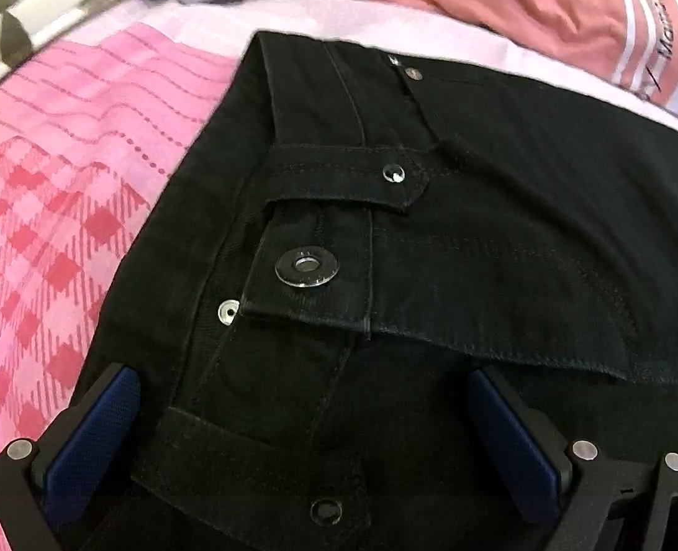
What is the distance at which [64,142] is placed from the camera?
171mm

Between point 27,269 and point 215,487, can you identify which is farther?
point 27,269

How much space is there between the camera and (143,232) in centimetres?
12.2

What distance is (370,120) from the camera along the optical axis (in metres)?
0.152

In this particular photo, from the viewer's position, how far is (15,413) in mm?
96

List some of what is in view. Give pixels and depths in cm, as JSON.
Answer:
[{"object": "dark snap", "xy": [323, 510], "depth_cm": 8.2}, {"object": "small rivet", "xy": [229, 311], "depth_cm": 10.9}, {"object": "large metal button", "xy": [305, 266], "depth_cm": 11.0}, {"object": "bedcover", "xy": [9, 258], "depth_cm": 13.0}, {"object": "black pants", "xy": [516, 232], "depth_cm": 12.4}]

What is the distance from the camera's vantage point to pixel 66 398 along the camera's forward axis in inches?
4.06

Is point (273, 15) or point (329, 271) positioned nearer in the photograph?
point (329, 271)

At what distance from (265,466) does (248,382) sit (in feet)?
0.077

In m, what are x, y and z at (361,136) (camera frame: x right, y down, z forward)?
(0.009, -0.054, 0.144)

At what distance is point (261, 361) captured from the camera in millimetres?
102

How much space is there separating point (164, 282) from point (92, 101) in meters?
0.173

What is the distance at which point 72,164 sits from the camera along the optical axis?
0.164m

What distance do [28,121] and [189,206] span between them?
180 millimetres

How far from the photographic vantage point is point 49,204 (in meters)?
0.150

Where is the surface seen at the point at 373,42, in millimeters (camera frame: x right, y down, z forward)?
(28, -165, 237)

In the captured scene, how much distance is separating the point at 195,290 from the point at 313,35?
0.740 ft
